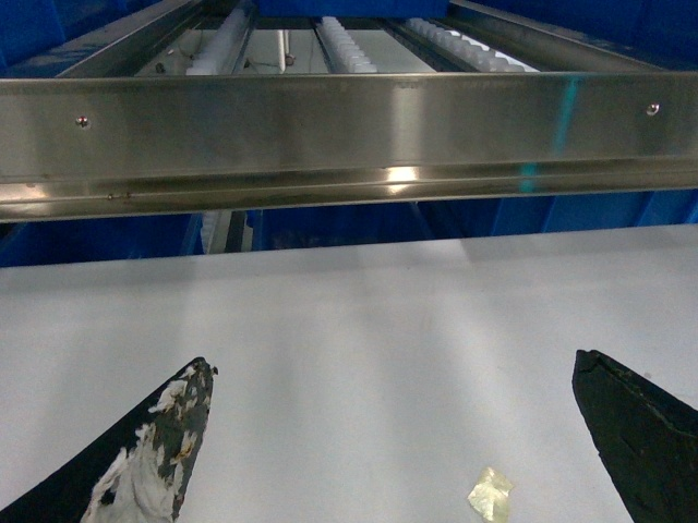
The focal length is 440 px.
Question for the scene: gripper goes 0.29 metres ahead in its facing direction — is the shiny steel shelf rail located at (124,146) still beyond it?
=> No.
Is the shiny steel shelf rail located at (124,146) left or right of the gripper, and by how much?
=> It's 16.6 centimetres to the left.
